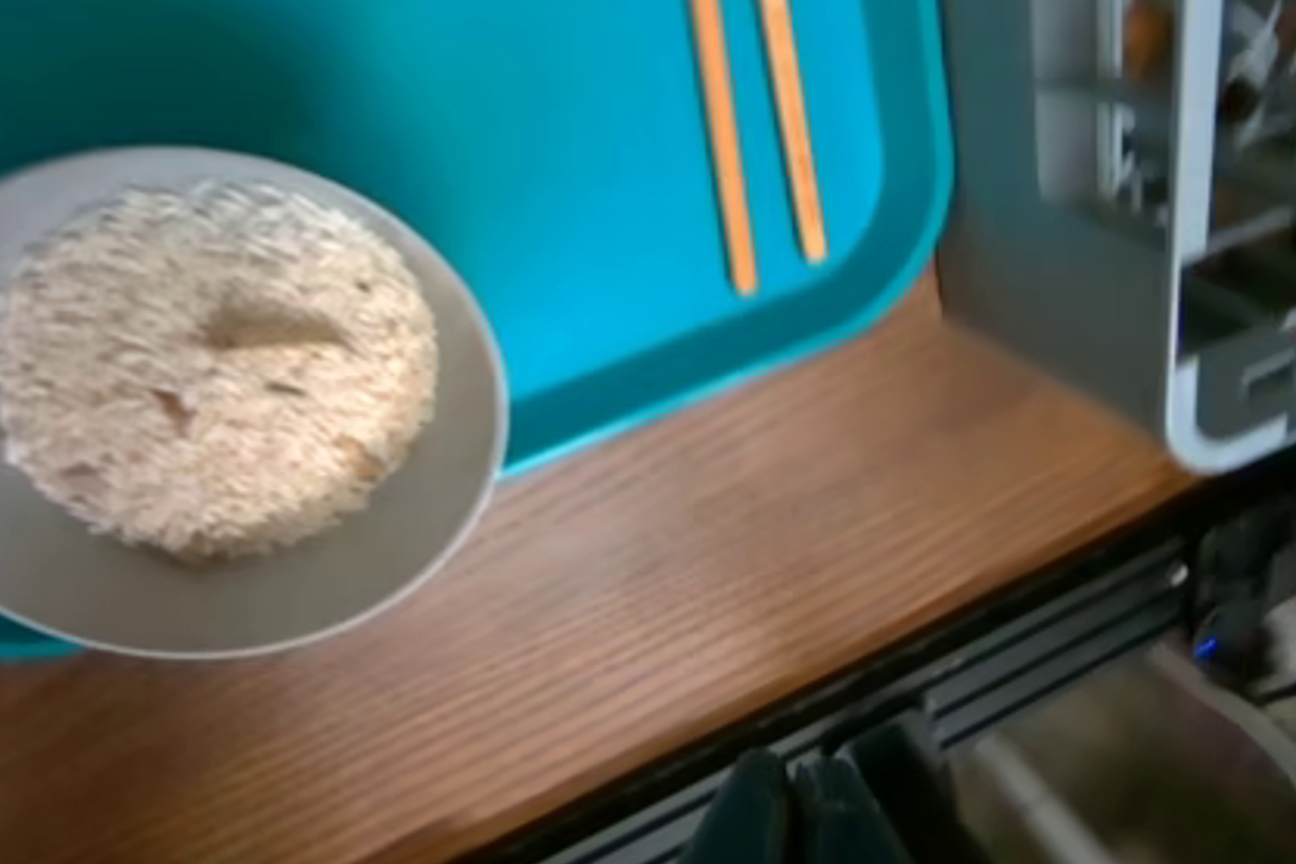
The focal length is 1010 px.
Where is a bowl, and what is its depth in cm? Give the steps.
Pixel: (85, 588)
Edge pixels: (177, 150), (177, 657)
Size in the image = 657 - 150 = 507 px
Actual size ~ 11.5 cm
Depth = focal length * actual size / size in the image = 1010 * 11.5 / 507 = 22.9 cm
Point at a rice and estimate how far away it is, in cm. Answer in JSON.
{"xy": [216, 349], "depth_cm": 23.3}
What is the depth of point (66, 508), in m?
0.233
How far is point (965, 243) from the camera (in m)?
0.309
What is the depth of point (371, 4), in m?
0.227
